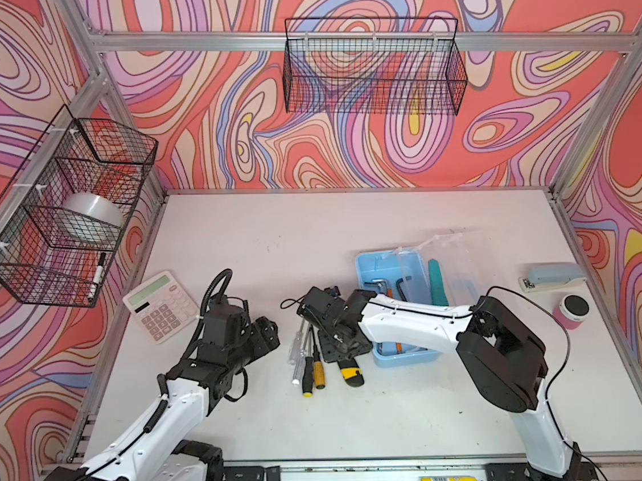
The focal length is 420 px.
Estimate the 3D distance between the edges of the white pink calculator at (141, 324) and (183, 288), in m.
0.118
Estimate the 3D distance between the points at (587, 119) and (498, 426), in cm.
80.6
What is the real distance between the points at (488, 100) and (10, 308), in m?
1.103
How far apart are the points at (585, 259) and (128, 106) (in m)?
1.268
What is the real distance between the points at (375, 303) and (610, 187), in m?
0.757
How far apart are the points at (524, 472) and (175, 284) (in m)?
0.831
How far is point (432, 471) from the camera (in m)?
0.778
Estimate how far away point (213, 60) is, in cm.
98.1
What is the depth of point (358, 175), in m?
1.248
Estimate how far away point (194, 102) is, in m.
1.061
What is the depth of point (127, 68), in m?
0.979
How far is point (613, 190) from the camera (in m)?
1.028
